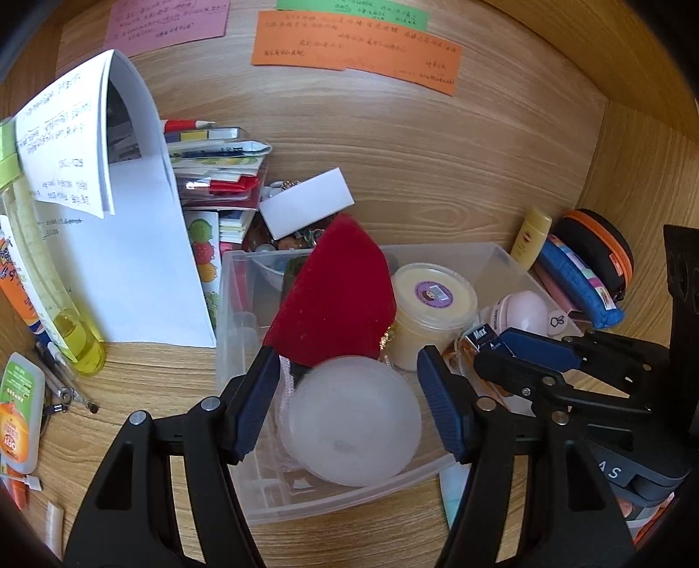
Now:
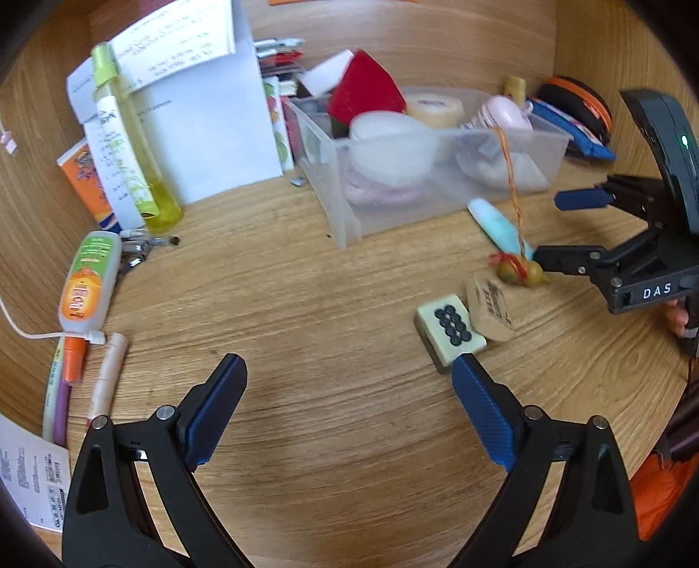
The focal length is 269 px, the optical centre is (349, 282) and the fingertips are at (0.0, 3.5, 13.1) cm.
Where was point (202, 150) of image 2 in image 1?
[120, 294]
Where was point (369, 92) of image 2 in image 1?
[337, 314]
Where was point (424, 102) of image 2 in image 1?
[424, 293]
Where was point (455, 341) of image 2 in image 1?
out of view
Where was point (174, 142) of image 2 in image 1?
[89, 273]
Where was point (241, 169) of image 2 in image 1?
[167, 327]
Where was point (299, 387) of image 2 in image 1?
out of view
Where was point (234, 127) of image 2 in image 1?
[155, 281]
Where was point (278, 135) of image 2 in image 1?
[213, 296]
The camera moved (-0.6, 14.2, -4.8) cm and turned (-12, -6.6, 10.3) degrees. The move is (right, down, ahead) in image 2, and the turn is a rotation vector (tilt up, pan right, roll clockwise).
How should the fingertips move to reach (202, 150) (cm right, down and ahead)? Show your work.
In image 1: (120, 294)
Lens distortion: too large to triangulate
Depth ~ 22.1 cm
Right of the camera ~ -15.2 cm
Down from the camera ~ -13.6 cm
Offset = (right, down, depth) - fingertips = (-15.2, -13.6, 22.1) - (0.0, 3.5, 13.1) = (-15.2, -17.1, 9.0) cm
Between the fingers? no
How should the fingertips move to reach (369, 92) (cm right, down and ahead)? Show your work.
In image 1: (337, 314)
Lens distortion: too large to triangulate
Depth ~ 18.7 cm
Right of the camera ~ 1.7 cm
Down from the camera ~ -16.2 cm
Offset = (right, down, depth) - fingertips = (1.7, -16.2, 18.7) - (0.0, 3.5, 13.1) = (1.7, -19.7, 5.6) cm
Between the fingers? no
